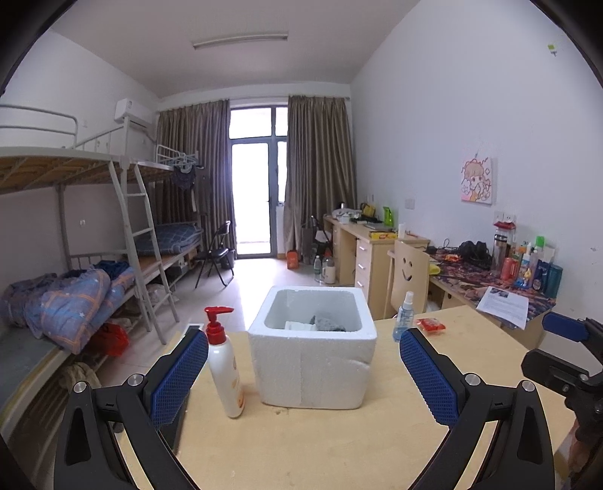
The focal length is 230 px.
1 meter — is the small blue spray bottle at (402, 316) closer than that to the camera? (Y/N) Y.
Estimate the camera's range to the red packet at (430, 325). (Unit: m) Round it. 0.53 meters.
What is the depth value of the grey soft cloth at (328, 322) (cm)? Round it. 43 centimeters.
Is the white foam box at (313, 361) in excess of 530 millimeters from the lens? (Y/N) N.
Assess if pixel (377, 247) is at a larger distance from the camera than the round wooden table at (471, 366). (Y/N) Y.
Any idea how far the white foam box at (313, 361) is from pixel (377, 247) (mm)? 1537 millimeters.
